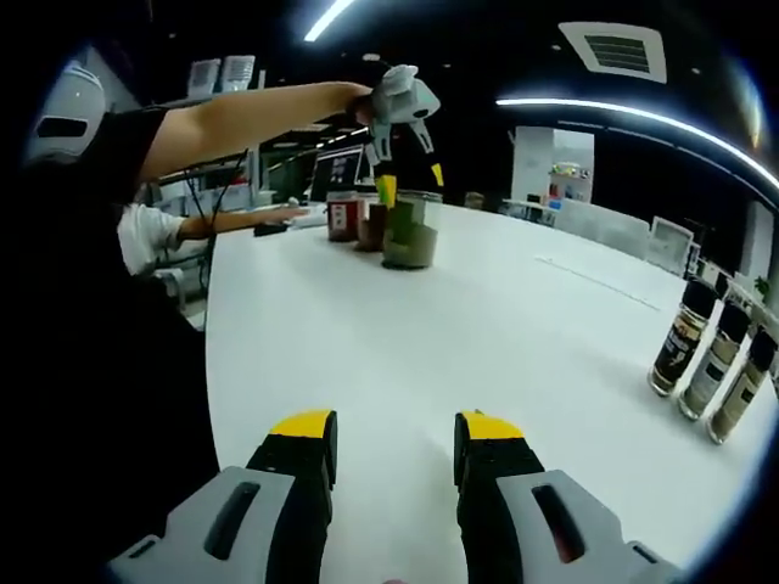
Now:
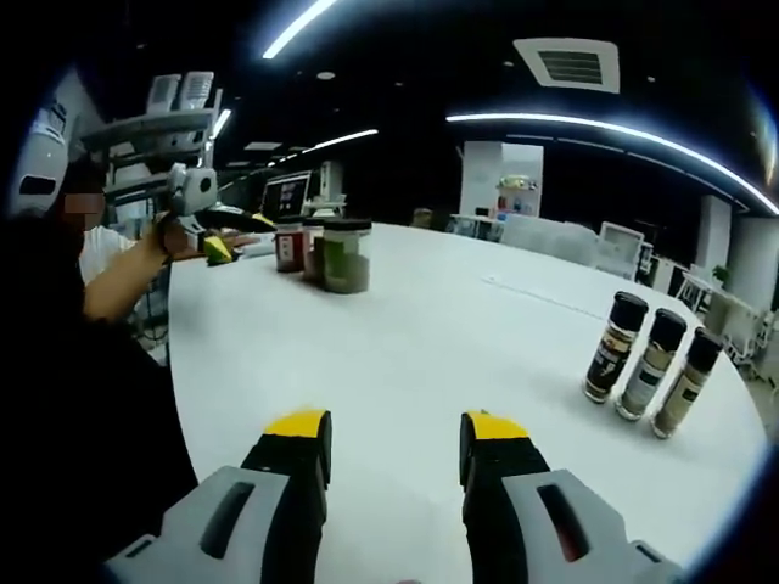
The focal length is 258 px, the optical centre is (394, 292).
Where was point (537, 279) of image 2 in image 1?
[595, 265]
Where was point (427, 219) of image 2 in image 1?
[479, 203]
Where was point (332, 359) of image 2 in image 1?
[390, 328]
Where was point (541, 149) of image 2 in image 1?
[592, 137]
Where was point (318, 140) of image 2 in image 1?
hidden
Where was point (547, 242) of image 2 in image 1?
[600, 232]
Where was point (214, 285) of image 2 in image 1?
[261, 255]
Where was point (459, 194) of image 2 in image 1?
[510, 179]
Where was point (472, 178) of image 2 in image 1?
[524, 163]
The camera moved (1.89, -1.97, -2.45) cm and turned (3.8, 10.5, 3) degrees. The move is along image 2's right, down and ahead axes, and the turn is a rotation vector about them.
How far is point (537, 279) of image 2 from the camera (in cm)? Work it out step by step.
Same point in image 1: (595, 265)
Lens distortion: too large to triangulate
Depth: about 59.2 cm
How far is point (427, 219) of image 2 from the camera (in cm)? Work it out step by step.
Same point in image 1: (479, 203)
Lens distortion: too large to triangulate
Depth: about 542.9 cm
